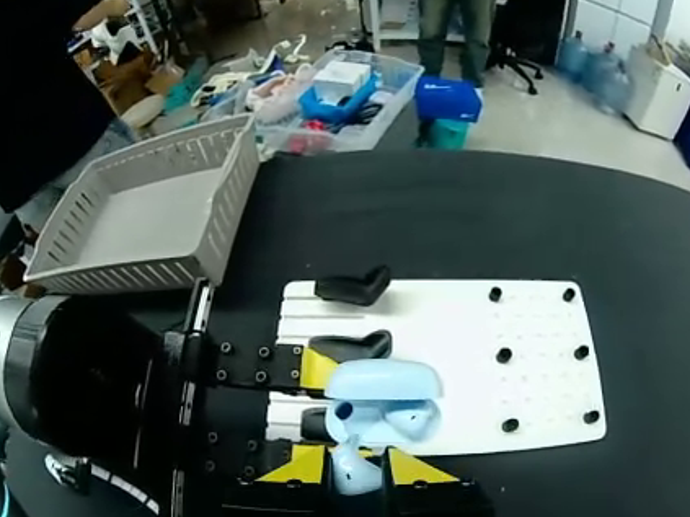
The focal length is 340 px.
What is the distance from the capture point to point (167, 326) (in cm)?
34.0

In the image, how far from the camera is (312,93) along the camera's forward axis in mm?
730

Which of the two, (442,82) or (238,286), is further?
(442,82)

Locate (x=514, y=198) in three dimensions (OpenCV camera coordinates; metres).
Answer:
(0.206, -0.082, 0.385)

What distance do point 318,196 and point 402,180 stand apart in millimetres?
104

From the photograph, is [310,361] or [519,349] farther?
[519,349]

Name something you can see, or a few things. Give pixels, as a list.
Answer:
- tiny light blue earbud [354, 477]

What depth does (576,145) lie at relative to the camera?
165.8 cm

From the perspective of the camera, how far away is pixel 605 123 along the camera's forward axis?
5.977 ft

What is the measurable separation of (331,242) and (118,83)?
8.922 ft

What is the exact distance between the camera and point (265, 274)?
0.360 meters

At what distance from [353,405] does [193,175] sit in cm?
48.0

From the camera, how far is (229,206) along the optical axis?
0.383m

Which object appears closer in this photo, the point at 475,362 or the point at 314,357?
the point at 314,357

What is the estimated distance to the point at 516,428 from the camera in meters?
0.219

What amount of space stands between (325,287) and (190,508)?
0.239 m

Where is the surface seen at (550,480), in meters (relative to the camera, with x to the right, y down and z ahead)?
(0.171, 0.175, 0.201)

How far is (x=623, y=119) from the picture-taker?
6.122ft
